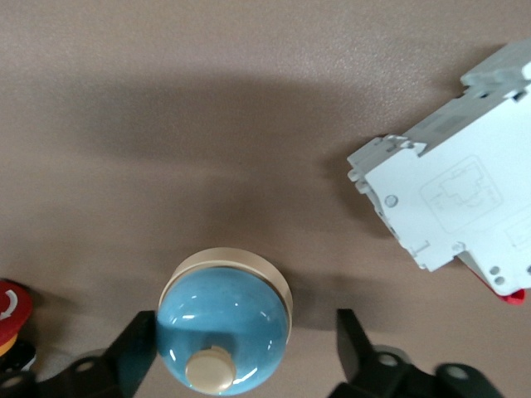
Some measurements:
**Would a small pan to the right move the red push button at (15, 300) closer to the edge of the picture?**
yes

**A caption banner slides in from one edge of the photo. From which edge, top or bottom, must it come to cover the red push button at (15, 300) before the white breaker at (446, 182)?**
bottom

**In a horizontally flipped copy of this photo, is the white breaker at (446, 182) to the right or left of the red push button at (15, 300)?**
left

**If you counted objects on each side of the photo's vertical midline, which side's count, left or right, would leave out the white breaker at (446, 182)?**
left

